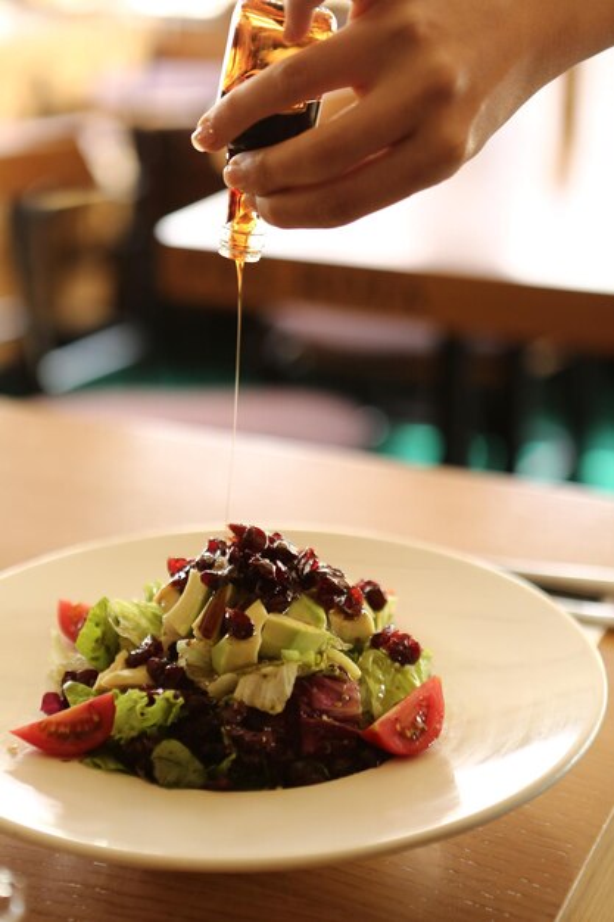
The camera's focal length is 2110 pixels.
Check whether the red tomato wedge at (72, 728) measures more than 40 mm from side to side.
No
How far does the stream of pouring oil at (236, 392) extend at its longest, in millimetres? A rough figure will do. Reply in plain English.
It comes to about 143 mm.
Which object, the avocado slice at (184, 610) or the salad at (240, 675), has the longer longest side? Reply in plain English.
The salad, in real size.
